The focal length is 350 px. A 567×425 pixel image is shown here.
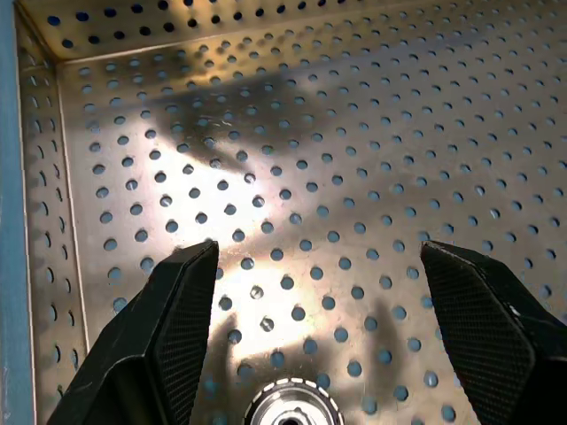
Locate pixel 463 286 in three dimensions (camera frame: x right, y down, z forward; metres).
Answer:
(0.043, 0.017, 0.082)

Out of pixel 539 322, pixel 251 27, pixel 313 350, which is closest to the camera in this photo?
pixel 539 322

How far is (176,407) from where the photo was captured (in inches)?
2.62

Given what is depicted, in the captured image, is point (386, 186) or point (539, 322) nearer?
point (539, 322)

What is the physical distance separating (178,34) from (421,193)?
0.633 ft

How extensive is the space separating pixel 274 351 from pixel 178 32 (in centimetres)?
21.5

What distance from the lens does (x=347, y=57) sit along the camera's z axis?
0.247m

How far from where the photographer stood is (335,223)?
192mm

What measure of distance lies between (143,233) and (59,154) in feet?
0.223

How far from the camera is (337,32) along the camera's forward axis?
0.257 meters

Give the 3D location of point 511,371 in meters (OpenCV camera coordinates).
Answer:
(0.043, 0.029, 0.063)

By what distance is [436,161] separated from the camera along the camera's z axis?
21.5 cm

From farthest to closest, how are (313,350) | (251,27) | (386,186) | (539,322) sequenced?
(251,27), (386,186), (313,350), (539,322)

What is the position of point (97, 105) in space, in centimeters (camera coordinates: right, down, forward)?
(-11.3, -6.8, 21.4)

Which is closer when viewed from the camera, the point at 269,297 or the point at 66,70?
the point at 269,297

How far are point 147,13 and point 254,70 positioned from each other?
7.9 cm

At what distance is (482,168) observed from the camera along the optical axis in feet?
0.708

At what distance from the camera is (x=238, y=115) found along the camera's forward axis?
0.219 meters

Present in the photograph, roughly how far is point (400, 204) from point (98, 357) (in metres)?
0.176

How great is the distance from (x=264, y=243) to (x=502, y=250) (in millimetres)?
134

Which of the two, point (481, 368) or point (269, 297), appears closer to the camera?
point (481, 368)

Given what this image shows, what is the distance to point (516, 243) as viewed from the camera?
197 mm

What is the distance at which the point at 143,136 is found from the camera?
20.7 cm
